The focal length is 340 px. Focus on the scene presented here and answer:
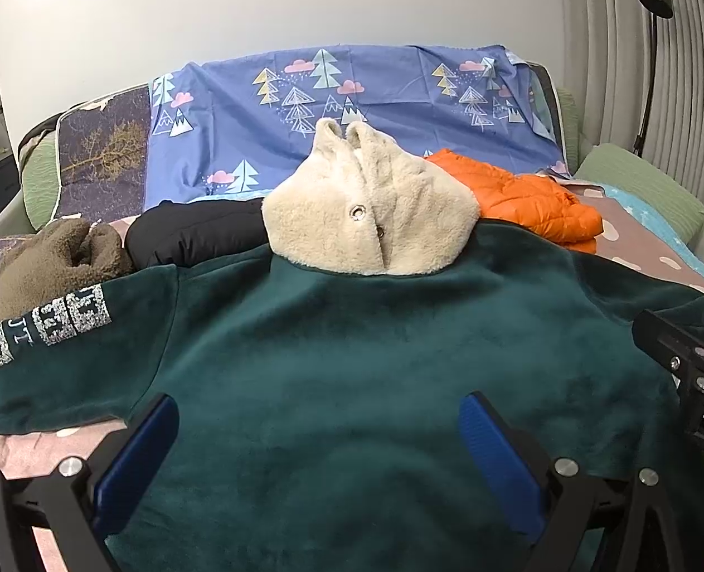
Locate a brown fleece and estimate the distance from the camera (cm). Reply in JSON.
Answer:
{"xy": [56, 261], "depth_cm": 29.4}

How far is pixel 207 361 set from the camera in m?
0.304

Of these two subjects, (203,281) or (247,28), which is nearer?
(203,281)

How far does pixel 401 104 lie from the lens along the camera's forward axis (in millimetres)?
1000

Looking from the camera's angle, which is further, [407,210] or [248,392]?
[407,210]

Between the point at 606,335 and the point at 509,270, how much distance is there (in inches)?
5.94

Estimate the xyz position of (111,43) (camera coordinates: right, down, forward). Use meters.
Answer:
(-0.919, -0.997, 0.844)

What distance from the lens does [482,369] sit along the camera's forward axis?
0.302m

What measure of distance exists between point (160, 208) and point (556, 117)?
1.359m

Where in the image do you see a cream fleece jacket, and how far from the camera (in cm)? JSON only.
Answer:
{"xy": [373, 217], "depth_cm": 36.4}

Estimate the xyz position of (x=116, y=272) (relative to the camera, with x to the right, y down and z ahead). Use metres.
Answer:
(-0.276, -0.019, 0.334)

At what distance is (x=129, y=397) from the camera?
0.870 feet

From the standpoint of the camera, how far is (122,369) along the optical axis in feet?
0.977

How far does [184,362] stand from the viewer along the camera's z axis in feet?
0.987

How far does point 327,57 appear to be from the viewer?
3.127ft

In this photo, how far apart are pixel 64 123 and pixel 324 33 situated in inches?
41.79

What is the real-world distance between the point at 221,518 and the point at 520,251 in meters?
0.422

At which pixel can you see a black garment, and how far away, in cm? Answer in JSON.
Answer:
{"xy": [188, 233], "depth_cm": 37.1}

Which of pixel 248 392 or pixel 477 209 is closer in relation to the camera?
pixel 248 392

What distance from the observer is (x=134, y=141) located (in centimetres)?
93.9
